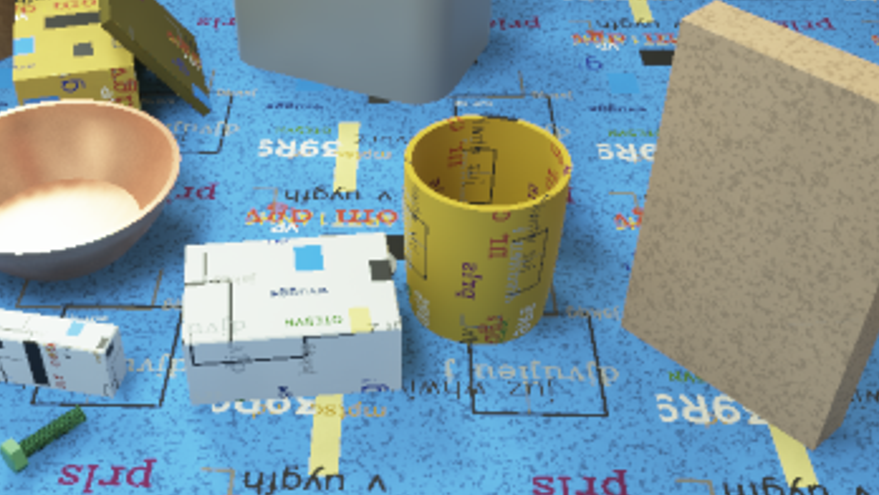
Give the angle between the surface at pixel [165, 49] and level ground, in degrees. 53°
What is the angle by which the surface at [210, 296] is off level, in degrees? 0°
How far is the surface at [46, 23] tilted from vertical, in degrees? 90°
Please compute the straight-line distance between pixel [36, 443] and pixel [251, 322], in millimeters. 99 mm
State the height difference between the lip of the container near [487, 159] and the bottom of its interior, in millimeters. 75 mm
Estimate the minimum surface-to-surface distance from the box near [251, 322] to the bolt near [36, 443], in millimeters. 43 mm
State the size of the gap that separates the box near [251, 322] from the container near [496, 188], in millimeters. 8 mm
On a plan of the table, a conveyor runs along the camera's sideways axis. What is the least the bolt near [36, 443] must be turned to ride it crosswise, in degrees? 40°
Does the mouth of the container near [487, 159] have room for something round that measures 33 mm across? Yes
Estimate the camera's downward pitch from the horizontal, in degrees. 40°
